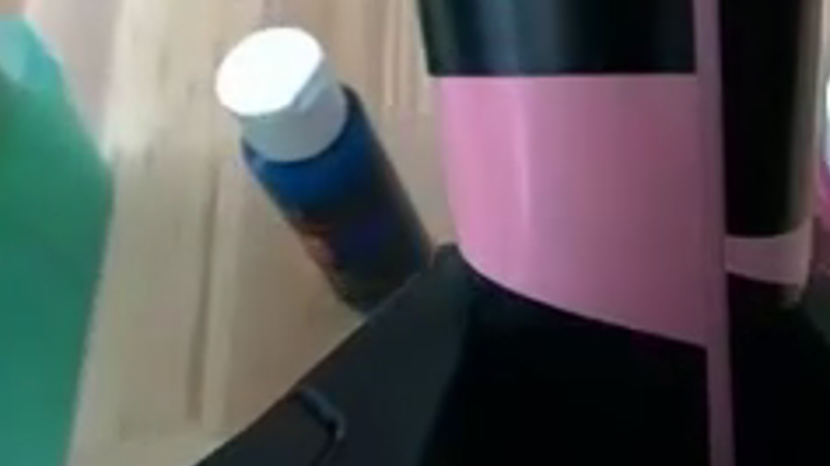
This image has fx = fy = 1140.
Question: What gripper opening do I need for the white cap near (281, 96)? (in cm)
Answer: 2.3 centimeters

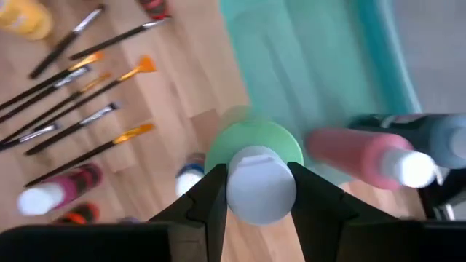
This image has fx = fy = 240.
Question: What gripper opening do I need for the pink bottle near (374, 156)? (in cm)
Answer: 4.6 centimeters

